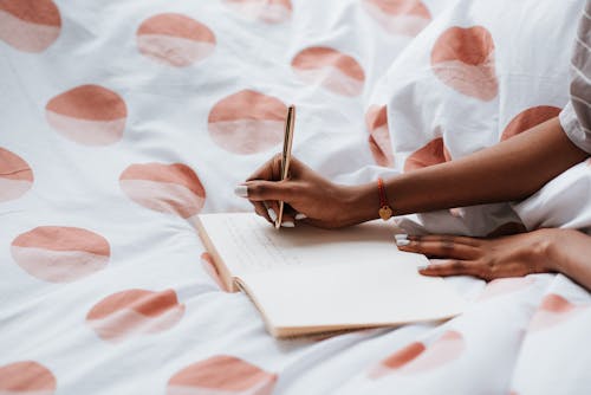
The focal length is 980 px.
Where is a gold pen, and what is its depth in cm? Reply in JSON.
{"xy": [286, 155], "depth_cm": 107.7}
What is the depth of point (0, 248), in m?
1.01
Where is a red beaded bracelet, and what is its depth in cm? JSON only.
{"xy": [383, 201], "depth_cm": 113.3}
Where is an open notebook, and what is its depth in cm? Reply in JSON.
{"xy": [323, 274], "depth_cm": 100.9}
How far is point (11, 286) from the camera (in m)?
0.97
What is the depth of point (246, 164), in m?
1.22
